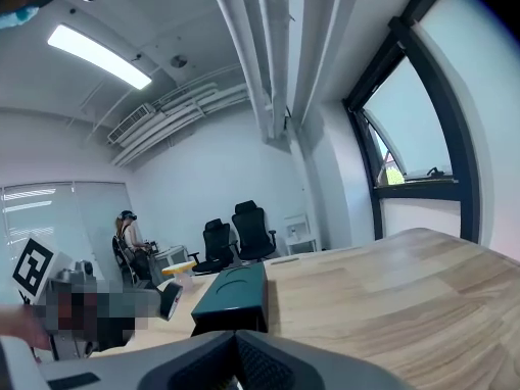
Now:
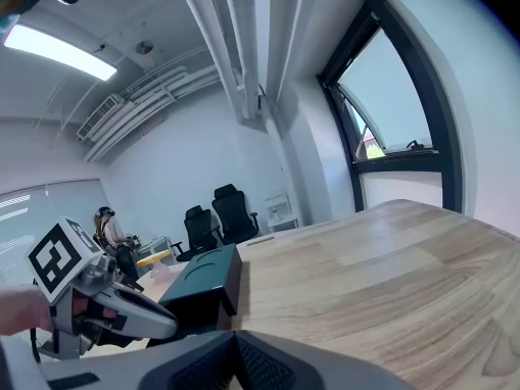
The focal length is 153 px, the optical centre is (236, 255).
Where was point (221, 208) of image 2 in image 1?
[240, 223]
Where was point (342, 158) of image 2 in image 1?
[364, 183]
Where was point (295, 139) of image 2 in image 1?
[318, 161]
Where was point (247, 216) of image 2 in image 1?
[266, 234]
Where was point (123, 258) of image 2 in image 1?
[139, 263]
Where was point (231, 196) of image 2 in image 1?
[251, 212]
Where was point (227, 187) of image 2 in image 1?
[248, 203]
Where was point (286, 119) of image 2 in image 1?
[310, 141]
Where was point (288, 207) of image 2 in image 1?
[307, 228]
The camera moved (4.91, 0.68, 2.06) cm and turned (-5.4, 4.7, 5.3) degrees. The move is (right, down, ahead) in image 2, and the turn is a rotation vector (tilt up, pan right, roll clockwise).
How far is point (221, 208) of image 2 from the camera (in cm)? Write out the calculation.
Same point in image 1: (240, 223)
Lens distortion: small
With the camera's turn undone = (240, 223) rotated by (5.4, -4.7, -5.3) degrees = (224, 208)
Disparity in x = 224 − 221 = 3 px, too small to triangulate
Depth ≈ 234.6 cm
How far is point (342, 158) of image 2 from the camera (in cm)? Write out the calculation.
Same point in image 1: (364, 183)
Lens distortion: too large to triangulate
Depth ≈ 109.2 cm
